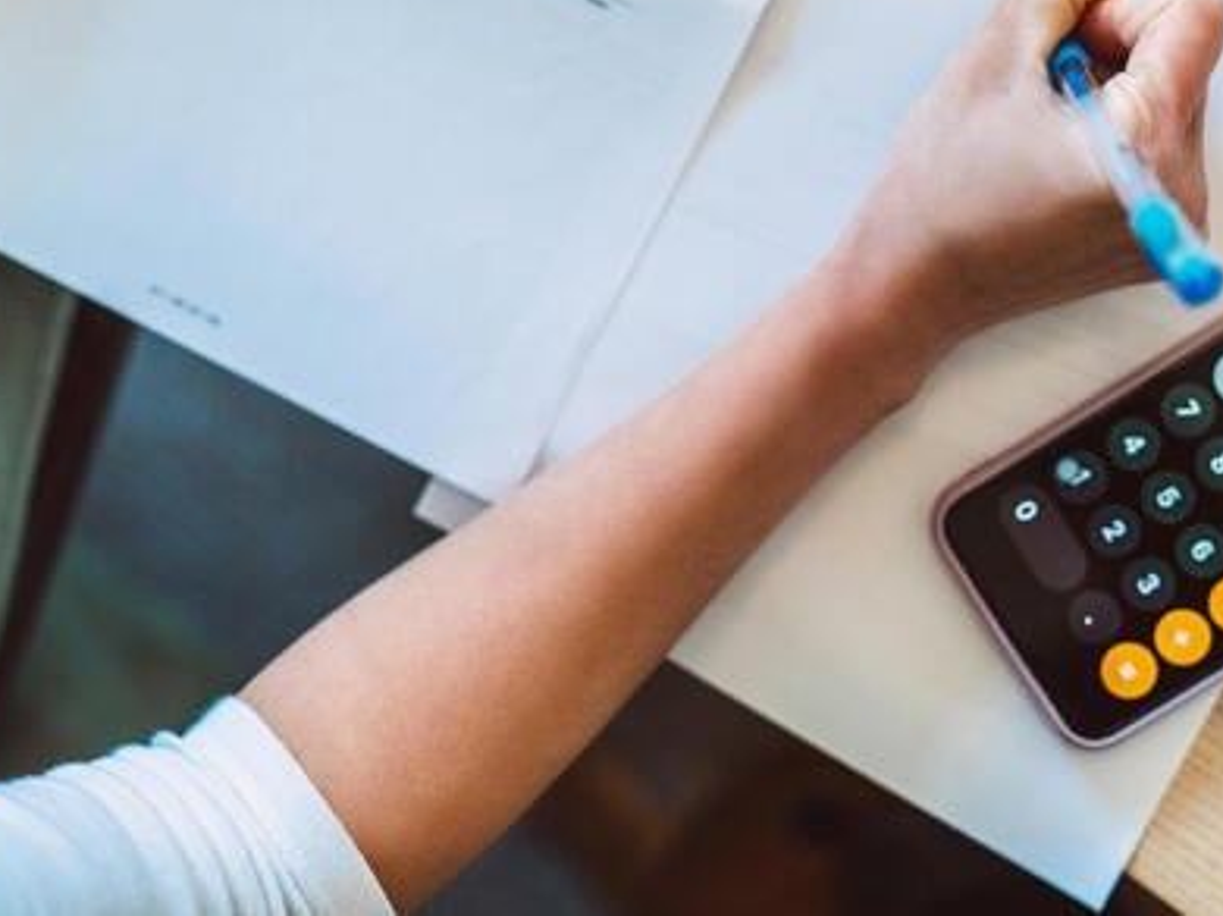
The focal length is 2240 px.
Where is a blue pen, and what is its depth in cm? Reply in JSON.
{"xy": [1136, 186], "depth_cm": 53.0}
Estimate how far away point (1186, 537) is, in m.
0.580
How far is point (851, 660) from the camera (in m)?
0.594
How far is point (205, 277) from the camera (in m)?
0.608
